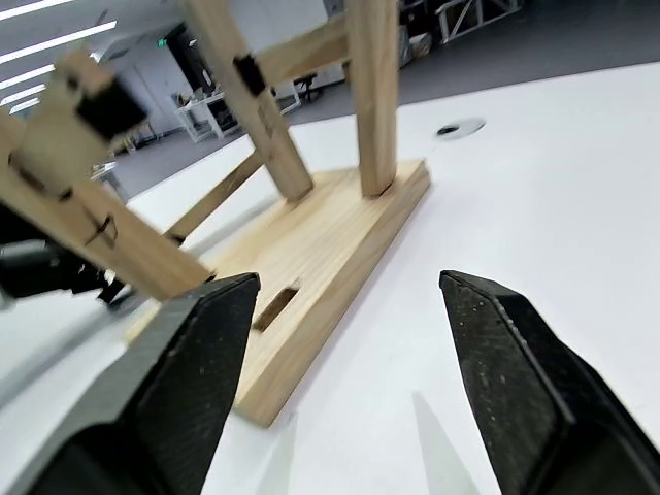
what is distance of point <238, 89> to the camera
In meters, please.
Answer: 0.26 meters.
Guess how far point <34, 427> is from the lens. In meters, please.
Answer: 0.22 meters.
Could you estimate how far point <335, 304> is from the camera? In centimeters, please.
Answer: 19 centimeters.
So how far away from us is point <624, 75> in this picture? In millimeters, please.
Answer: 296 millimeters.
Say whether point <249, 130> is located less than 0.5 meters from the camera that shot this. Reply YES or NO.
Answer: YES.
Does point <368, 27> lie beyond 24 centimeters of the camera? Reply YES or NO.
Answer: NO.
